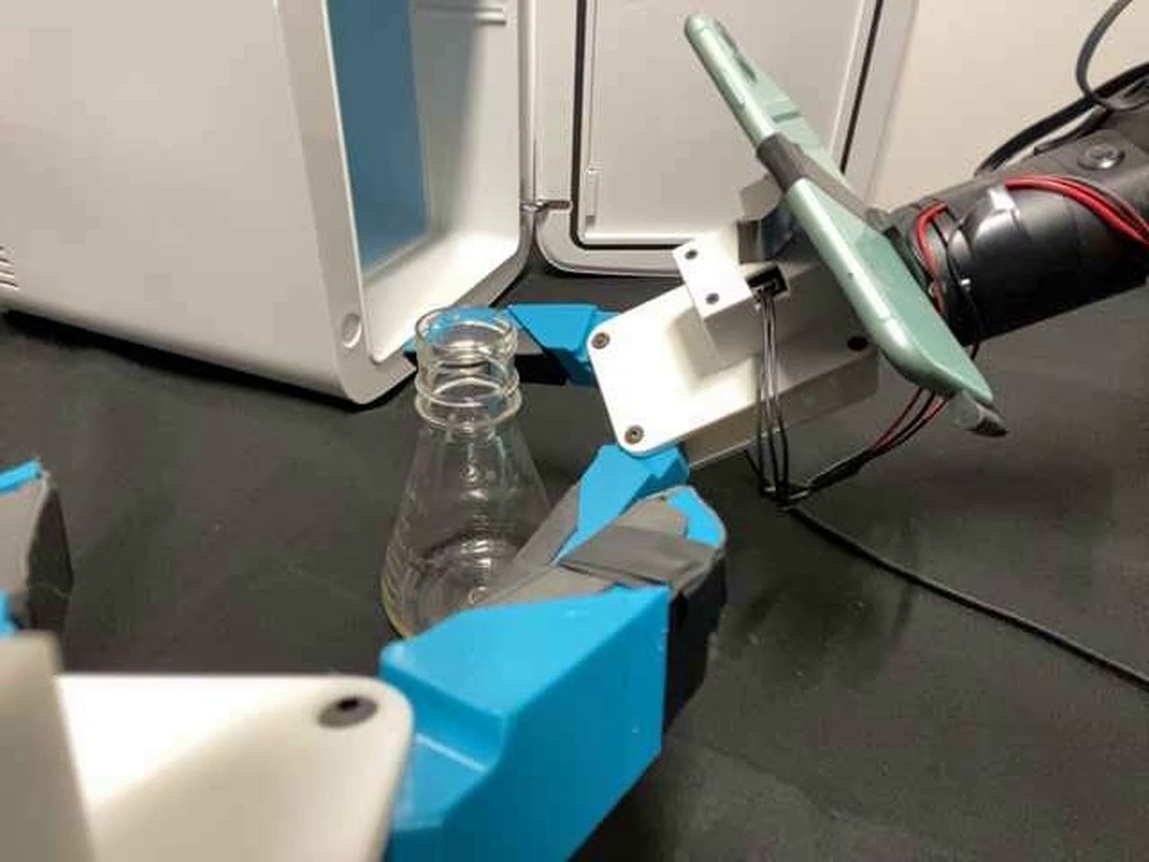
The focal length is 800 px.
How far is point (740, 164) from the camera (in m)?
0.604
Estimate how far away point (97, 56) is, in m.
0.382
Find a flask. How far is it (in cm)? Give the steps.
Pixel: (473, 507)
Opposite edges: (412, 466), (542, 484)
Span in pixels = √((542 − 412)² + (484 − 466)²) = 131 px
Actual span ≈ 5.1 cm
Distance from the camera = focal length × actual span / span in pixels = 800 × 5.1 / 131 = 31.1 cm
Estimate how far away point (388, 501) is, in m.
0.397
